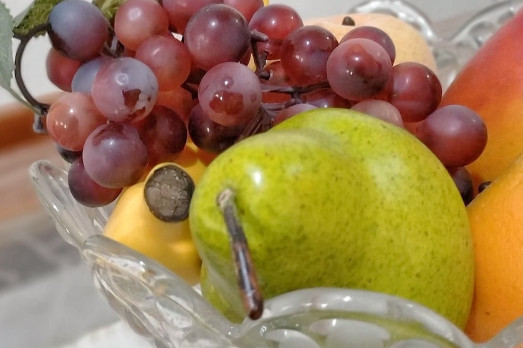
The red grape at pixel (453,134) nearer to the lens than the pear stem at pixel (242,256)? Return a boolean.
False
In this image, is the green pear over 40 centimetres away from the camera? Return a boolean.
False
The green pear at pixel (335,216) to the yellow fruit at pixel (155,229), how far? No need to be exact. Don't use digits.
Seven centimetres.
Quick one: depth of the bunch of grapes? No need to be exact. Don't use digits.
Thirty-two centimetres.
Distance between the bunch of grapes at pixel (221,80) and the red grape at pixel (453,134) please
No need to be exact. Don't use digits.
Eight centimetres.
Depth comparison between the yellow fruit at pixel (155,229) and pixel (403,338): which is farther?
The yellow fruit at pixel (155,229).
